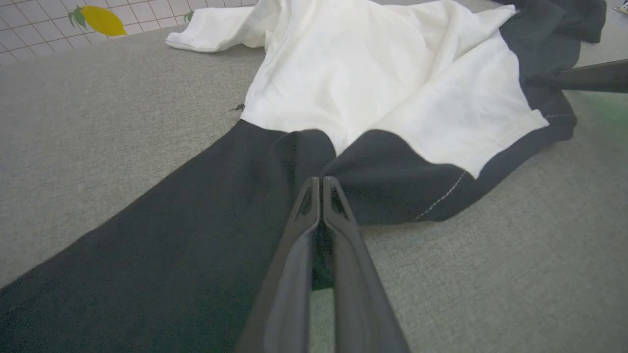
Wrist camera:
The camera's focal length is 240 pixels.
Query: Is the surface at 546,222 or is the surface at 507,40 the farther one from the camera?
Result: the surface at 507,40
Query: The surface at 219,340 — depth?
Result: approx. 11.3 centimetres
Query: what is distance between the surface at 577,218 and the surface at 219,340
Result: approx. 23.0 centimetres
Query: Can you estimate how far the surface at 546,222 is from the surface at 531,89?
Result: approx. 13.3 centimetres
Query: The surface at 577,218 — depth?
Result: approx. 15.1 centimetres
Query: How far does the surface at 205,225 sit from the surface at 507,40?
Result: approx. 34.1 centimetres
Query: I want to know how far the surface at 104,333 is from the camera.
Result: approx. 11.8 centimetres
